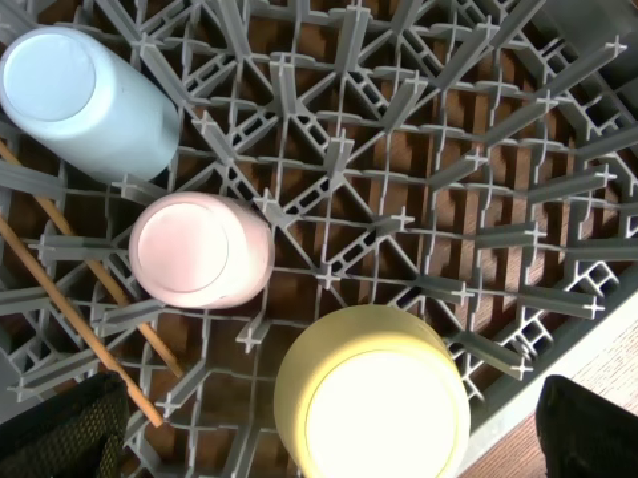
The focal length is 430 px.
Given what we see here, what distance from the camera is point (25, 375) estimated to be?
0.30 meters

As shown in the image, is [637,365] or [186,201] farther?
[637,365]

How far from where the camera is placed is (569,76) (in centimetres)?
27.7

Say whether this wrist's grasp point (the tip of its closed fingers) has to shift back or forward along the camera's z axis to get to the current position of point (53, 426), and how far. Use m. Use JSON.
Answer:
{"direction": "back", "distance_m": 0.023}

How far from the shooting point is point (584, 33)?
308 millimetres

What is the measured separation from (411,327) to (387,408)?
48 mm

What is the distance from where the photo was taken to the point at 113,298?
0.30m

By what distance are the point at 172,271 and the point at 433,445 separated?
161 mm

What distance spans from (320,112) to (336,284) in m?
0.13

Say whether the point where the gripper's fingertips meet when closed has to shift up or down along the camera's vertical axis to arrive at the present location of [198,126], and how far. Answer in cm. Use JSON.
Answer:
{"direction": "up", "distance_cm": 10.0}

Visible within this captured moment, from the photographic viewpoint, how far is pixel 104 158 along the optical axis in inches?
9.71

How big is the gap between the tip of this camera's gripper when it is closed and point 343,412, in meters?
0.14

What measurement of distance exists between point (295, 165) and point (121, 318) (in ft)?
0.51

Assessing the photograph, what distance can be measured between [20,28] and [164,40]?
0.10 meters

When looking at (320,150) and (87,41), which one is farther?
(320,150)

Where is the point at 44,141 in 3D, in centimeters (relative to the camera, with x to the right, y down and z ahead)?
(-13.8, -4.9, 21.9)

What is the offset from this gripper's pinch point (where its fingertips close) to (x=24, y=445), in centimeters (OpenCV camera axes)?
(-4.7, -0.3, -2.9)

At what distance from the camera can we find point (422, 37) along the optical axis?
1.065 ft

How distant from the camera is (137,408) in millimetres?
300

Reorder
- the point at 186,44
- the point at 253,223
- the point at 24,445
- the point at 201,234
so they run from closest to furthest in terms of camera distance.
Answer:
the point at 24,445 → the point at 201,234 → the point at 253,223 → the point at 186,44

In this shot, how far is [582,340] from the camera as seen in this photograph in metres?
0.31

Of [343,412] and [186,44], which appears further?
[186,44]

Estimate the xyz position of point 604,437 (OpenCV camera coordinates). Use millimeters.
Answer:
(48, 34, 71)

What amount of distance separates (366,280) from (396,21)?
0.19 metres

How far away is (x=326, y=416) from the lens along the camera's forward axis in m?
0.22

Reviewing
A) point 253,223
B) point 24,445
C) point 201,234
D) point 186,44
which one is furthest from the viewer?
point 186,44

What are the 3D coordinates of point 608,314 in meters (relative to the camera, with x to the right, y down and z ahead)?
(0.215, 0.056, 0.312)
